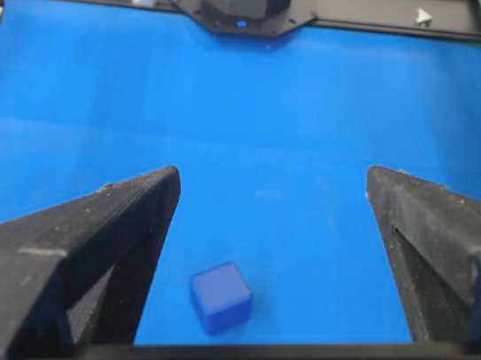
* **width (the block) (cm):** 4.5
